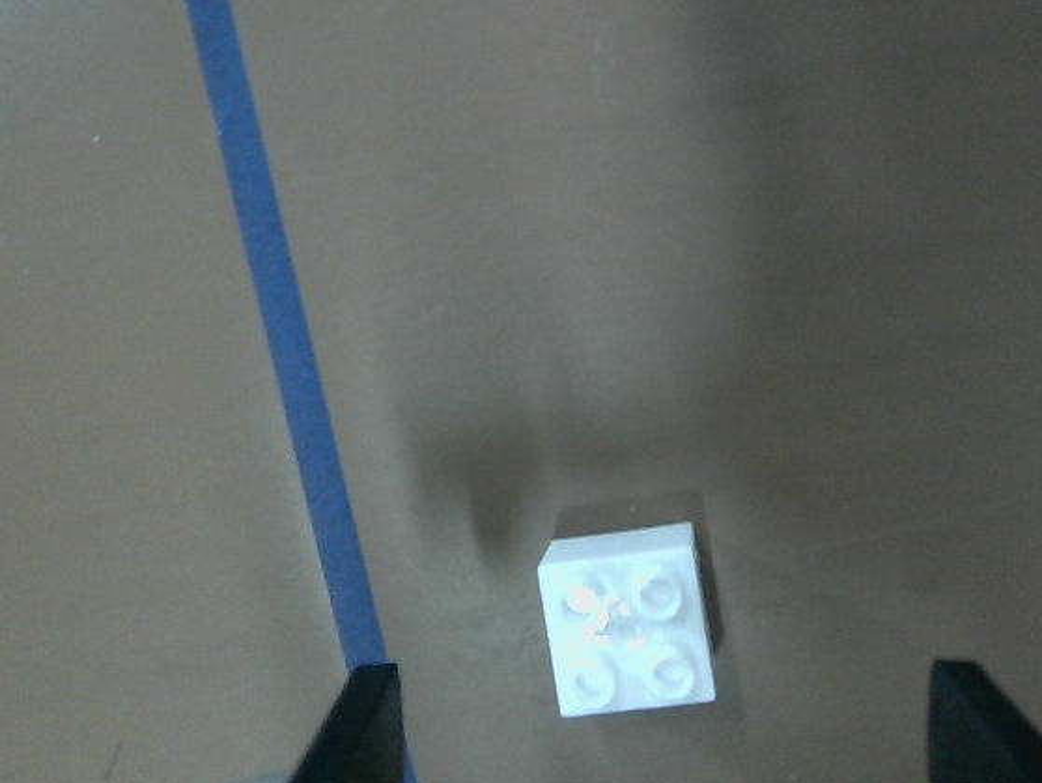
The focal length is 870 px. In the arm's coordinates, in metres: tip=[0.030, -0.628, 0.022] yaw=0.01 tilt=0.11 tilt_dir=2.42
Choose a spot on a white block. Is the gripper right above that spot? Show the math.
White block: pixel (624, 610)
Where the gripper would land: (670, 644)
Error right in the picture ≈ -0.009 m
Error up in the picture ≈ 0.006 m
Picture right, in the arm's axes = (cos(yaw), sin(yaw)) = (cos(0.01), sin(0.01)) = (1.000, 0.010)
Picture up, in the arm's axes = (-sin(yaw), cos(yaw)) = (-0.010, 1.000)
Move = error right × picture right + error up × picture up = -0.009 × (1.000, 0.010) + 0.006 × (-0.010, 1.000) = (-0.009, 0.006) m
Target = tip + move = (0.030, -0.628) + (-0.009, 0.006) = (0.021, -0.622) m
Distance to move = √((-0.009)² + 0.006²) = 0.011 m
Lined up (within 0.02 m)? 0.011 < 0.02, so yes
